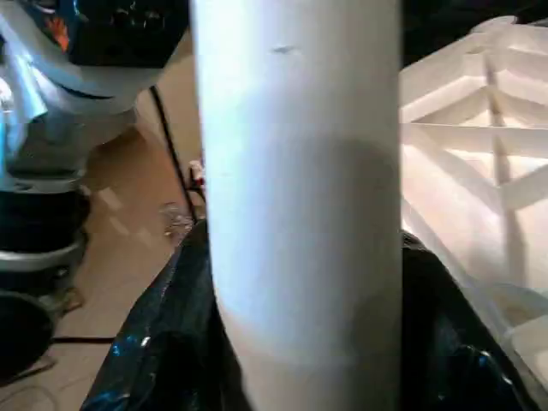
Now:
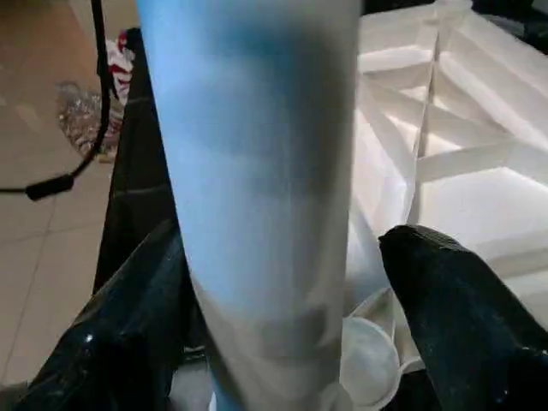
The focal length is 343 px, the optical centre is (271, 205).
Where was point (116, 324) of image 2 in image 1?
on the gripper
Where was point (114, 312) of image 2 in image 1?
on the gripper
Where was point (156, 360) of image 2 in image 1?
on the gripper
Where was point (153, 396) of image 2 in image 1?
on the gripper
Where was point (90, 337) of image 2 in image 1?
on the gripper
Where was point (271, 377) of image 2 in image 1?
out of view
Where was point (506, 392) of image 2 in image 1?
on the gripper
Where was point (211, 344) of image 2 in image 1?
on the gripper
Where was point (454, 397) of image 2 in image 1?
on the gripper
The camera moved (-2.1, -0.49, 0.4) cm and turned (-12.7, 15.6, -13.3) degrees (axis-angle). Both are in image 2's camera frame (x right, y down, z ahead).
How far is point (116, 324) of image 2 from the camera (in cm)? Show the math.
In image 1: it moves with the camera, so can't triangulate
Depth by eye ≈ 6.1 cm
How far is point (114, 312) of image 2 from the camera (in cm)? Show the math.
In image 1: it moves with the camera, so can't triangulate
Depth by eye ≈ 6.4 cm
